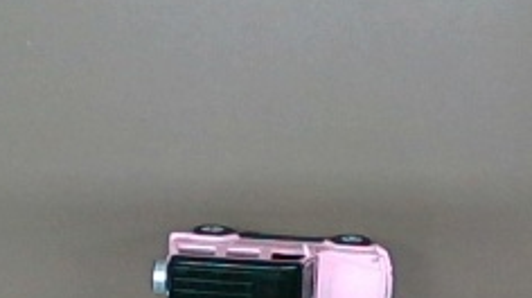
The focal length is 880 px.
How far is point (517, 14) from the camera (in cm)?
48.8
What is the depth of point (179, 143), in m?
0.50
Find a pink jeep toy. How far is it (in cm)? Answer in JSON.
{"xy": [231, 281], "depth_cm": 45.5}
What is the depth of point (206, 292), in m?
0.46
